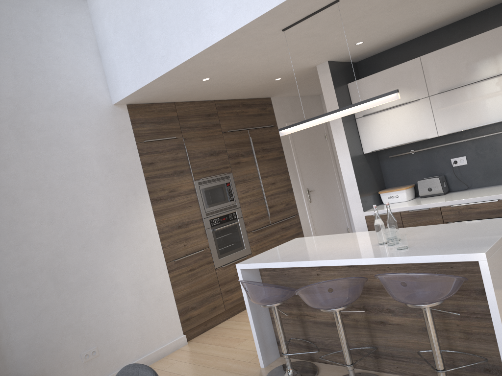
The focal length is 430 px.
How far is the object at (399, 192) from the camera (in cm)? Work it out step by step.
Edge pixels: (380, 197), (414, 191)
Real span ~ 38.1 cm
Span in the image = sqrt((414 - 380)**2 + (197 - 191)**2) = 35 px
Distance = focal length * real span / span in the image = 430 * 38.1 / 35 = 468.1 cm
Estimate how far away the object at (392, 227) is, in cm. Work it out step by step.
Edge pixels: (376, 205), (397, 249)
Real span ~ 30.9 cm
Span in the image = sqrt((397 - 376)**2 + (249 - 205)**2) = 49 px
Distance = focal length * real span / span in the image = 430 * 30.9 / 49 = 271.2 cm
